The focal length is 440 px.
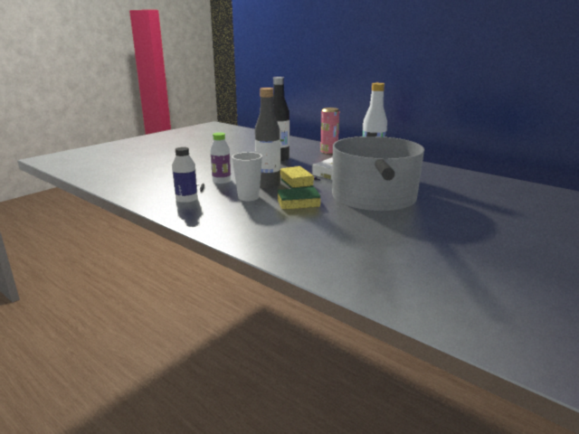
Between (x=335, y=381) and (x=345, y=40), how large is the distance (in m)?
1.191

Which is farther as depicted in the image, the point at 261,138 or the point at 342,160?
the point at 261,138

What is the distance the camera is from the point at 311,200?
3.124ft

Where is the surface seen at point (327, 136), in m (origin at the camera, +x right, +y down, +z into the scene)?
(0.113, -0.245, 1.335)

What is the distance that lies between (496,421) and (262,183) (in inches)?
43.29

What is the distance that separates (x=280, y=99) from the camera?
4.052ft

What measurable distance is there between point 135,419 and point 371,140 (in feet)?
3.780

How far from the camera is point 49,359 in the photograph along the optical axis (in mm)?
1691

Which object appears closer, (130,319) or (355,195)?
(355,195)

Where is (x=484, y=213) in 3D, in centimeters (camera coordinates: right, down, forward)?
(41.0, -0.7, 92.9)

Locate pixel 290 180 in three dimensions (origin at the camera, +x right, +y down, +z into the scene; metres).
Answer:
(0.003, -0.088, 1.062)

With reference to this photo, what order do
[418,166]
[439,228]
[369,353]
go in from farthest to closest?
1. [369,353]
2. [418,166]
3. [439,228]

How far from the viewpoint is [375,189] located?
92.5cm

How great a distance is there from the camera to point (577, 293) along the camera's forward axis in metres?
0.652

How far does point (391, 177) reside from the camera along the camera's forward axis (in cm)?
73.9

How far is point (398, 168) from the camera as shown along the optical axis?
909mm

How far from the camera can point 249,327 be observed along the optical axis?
1.870 meters

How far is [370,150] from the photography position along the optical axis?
108.9 cm

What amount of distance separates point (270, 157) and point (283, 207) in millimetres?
158

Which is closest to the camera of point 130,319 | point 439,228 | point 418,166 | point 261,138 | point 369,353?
point 439,228

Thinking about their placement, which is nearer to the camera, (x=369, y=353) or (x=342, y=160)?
(x=342, y=160)

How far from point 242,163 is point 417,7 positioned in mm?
781

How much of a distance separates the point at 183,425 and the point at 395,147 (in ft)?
3.547
